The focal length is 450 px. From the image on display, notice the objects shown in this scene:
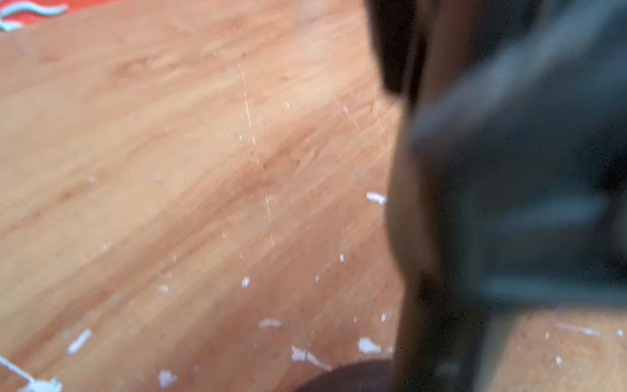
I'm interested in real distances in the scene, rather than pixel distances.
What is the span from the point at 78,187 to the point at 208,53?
0.184m

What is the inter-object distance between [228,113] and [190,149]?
48 mm

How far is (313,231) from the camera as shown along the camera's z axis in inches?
9.65

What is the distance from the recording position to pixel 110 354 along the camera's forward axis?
0.199 m

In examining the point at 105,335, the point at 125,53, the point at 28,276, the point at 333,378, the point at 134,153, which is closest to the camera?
the point at 333,378

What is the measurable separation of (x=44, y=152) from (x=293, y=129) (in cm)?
15.4

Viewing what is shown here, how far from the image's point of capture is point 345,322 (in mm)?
201

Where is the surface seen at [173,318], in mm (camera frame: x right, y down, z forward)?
(-59, 50, 210)

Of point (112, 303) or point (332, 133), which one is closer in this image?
point (112, 303)

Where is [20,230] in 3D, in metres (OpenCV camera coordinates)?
(-0.147, 0.016, 0.259)

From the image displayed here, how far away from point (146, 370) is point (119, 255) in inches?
2.65

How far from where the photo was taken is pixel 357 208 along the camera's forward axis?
25.6 centimetres

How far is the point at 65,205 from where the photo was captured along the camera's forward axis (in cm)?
27.2

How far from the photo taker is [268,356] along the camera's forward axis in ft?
0.631

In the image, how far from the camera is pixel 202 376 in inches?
7.41

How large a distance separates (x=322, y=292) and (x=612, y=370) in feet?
0.425

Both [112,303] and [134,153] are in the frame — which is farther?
[134,153]

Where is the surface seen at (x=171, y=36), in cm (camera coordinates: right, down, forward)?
(-12.9, -14.2, 44.9)

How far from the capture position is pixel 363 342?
19.3 cm

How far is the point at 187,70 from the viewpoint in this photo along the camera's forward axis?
0.397 meters

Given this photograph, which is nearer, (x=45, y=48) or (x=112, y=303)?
(x=112, y=303)

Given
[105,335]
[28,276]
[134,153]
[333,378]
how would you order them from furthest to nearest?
[134,153] → [28,276] → [105,335] → [333,378]

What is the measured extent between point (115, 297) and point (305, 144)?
0.141 metres
